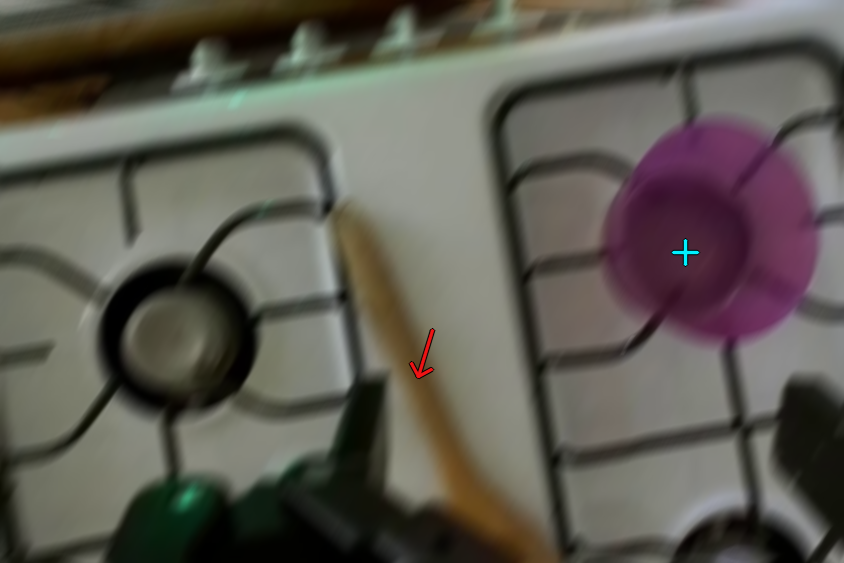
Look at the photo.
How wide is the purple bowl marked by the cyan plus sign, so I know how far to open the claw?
0.119 meters
